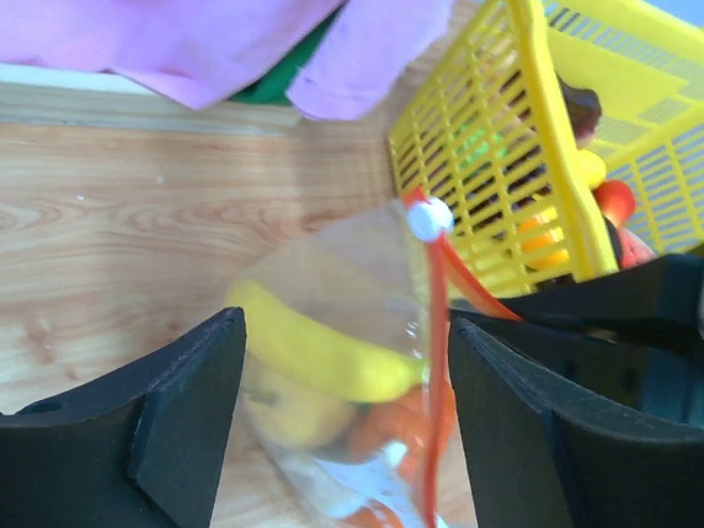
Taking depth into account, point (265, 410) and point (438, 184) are 267 millimeters apart.
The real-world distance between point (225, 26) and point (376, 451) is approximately 288 millimeters.
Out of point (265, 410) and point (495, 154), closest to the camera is point (265, 410).
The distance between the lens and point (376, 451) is 265 millimeters.
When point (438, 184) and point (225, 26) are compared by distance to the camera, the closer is point (225, 26).
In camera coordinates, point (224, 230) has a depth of 431 millimeters.
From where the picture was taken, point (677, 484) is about 50 millimeters away.
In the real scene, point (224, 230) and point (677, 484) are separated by 412 millimeters, point to point.
